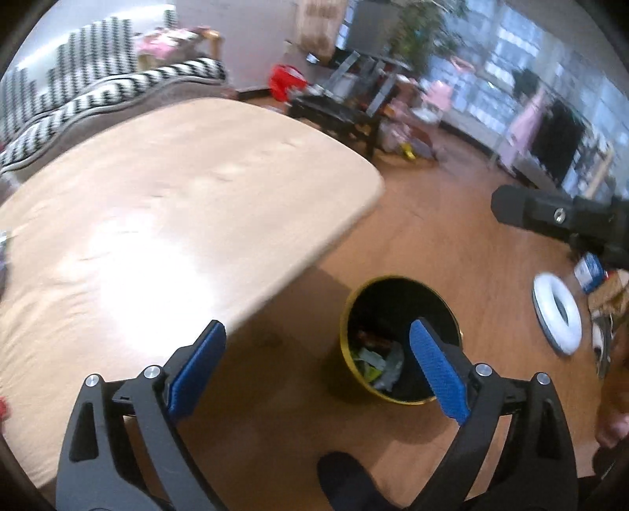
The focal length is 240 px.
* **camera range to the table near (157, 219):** 19.3 cm
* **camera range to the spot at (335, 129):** 101.4 cm
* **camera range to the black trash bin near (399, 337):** 54.9 cm
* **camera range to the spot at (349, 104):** 114.1 cm
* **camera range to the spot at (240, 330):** 15.3 cm
